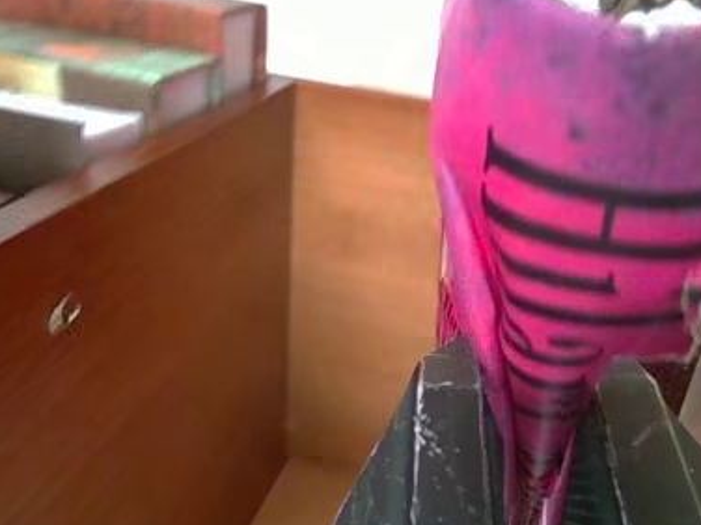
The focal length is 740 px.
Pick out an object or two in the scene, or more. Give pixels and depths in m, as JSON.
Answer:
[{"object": "bright pink book", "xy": [608, 235], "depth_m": 0.054}]

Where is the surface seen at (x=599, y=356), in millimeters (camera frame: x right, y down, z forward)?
(21, 8, 60)

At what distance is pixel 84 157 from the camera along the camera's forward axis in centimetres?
18.3

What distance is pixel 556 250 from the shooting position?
0.056m

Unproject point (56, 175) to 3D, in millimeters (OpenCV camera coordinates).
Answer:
(-67, -20, 180)

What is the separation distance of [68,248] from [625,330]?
0.473 feet

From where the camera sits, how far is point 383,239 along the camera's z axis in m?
0.268

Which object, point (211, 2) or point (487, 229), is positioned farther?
point (211, 2)

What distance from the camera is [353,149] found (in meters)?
0.257

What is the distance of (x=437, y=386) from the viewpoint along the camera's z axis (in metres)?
0.073

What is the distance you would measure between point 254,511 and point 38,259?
0.185 meters

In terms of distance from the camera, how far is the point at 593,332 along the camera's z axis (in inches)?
2.29

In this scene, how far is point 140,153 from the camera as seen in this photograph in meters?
0.198

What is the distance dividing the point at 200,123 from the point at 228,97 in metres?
0.025

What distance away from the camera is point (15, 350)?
0.165m

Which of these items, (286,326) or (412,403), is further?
(286,326)

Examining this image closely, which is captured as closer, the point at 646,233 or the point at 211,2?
the point at 646,233
